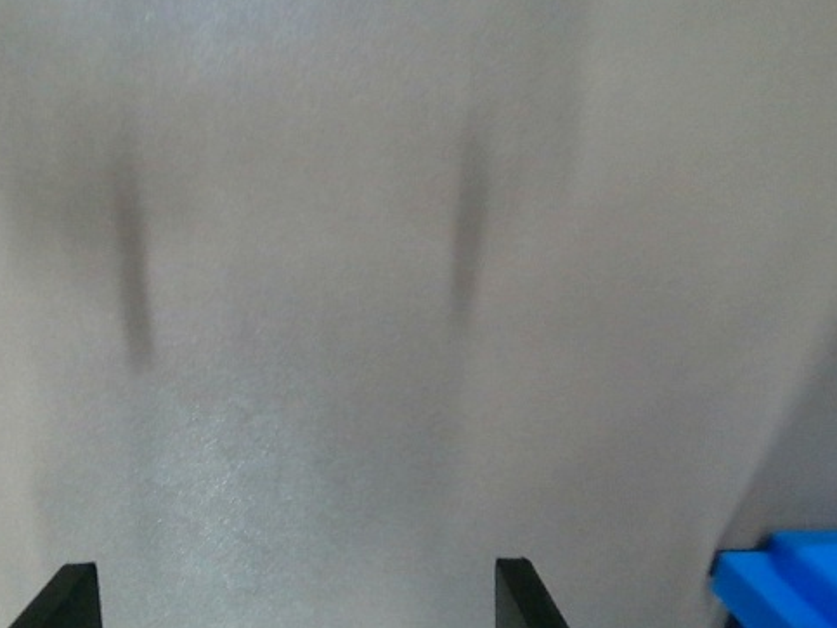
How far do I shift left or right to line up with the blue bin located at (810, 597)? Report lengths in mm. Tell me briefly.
Looks like 173 mm right.
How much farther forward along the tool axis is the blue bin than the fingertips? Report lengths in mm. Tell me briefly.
Around 60 mm to go.
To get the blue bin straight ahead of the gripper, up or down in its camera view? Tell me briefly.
Move down in the image.
